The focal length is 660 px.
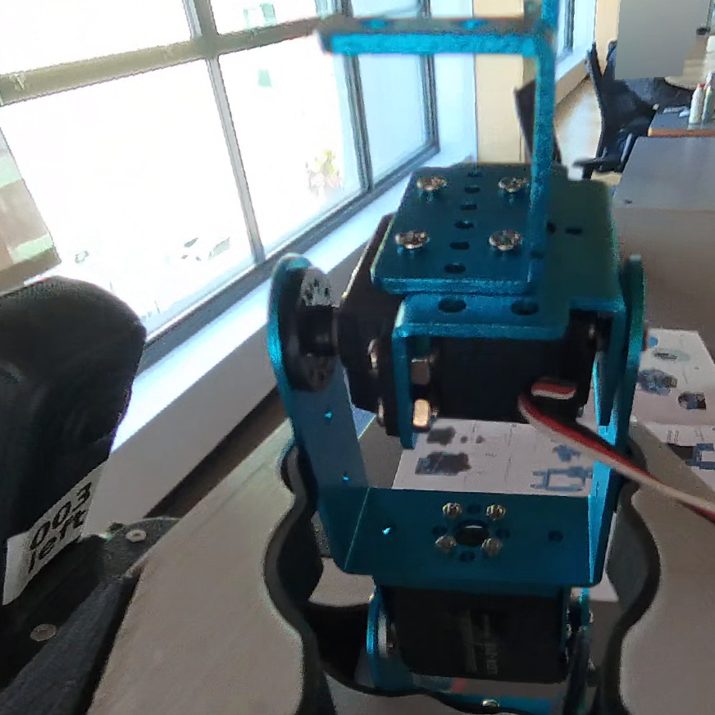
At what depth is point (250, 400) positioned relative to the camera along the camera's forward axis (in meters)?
2.72

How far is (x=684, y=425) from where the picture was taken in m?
0.53

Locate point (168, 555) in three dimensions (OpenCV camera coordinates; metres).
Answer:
(-0.026, 0.029, 0.096)

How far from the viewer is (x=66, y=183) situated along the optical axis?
2.34 m

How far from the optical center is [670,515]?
3.60 inches

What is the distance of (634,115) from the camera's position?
406.8cm

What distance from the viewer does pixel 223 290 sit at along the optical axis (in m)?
2.94

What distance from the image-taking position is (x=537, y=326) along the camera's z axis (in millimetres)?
97

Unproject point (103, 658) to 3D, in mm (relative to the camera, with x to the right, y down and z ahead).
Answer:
(-29, 36, 79)

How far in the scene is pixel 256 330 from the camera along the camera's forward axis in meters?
2.73

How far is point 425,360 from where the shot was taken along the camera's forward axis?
0.11 metres
